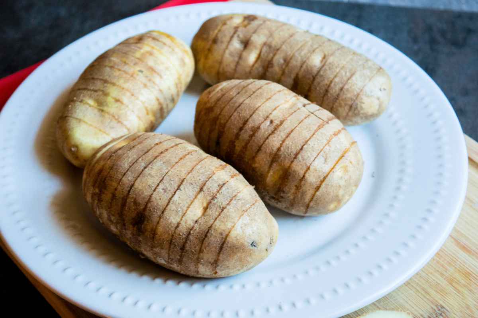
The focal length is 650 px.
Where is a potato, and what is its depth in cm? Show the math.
Pixel: (293, 64)
Edges: (196, 34), (389, 95)
Span in pixels = √((389 - 196)² + (95 - 34)²) = 202 px
Actual span ≈ 12.0 cm
Depth = focal length · actual span / span in pixels = 650 · 12.0 / 202 = 38.6 cm
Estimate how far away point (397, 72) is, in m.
0.410
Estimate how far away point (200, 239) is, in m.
0.301
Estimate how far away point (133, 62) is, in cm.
37.2
